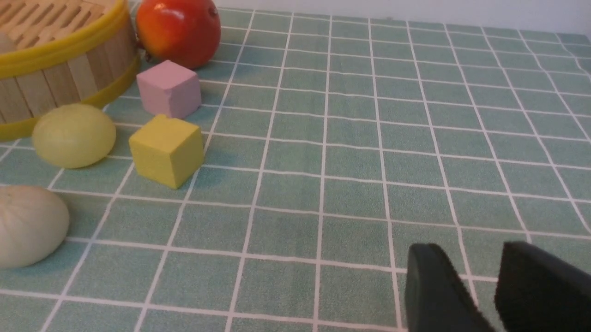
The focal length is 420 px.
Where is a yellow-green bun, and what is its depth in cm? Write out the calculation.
Position in the image: (74, 135)
Edges: (62, 105), (86, 166)
Span in the image = √((86 − 62)² + (166 − 105)²) = 66 px
True span ≈ 4.6 cm
Distance = focal length × true span ÷ span in the image = 420 × 4.6 ÷ 66 = 29.3 cm
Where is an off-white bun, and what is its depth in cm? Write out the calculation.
Position in the image: (27, 226)
Edges: (35, 186), (35, 262)
Span in the image = 262 − 186 = 76 px
True span ≈ 4.5 cm
Distance = focal length × true span ÷ span in the image = 420 × 4.5 ÷ 76 = 24.9 cm
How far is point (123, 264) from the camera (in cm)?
25.3
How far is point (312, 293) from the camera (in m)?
0.246
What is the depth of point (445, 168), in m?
0.335
